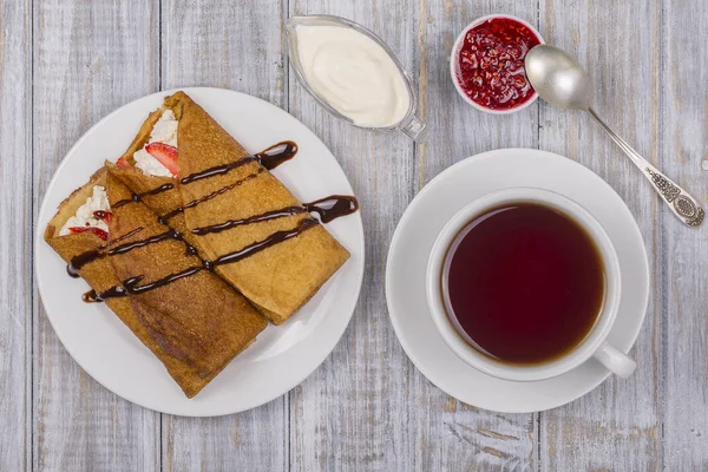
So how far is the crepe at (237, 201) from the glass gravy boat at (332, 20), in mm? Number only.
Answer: 119
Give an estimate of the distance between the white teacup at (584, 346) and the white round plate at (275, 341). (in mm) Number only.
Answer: 187
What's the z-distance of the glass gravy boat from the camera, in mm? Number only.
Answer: 668
